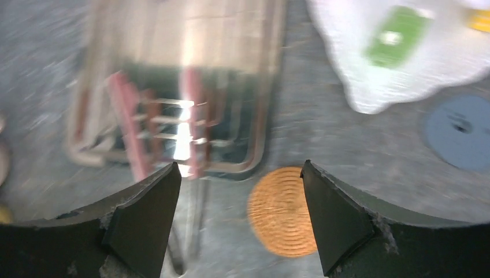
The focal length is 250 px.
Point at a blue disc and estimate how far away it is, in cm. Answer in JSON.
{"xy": [458, 121], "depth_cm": 27.9}
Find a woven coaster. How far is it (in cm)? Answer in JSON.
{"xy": [278, 208], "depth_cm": 28.5}
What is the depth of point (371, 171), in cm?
28.2
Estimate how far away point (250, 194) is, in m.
0.293
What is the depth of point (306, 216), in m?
0.281
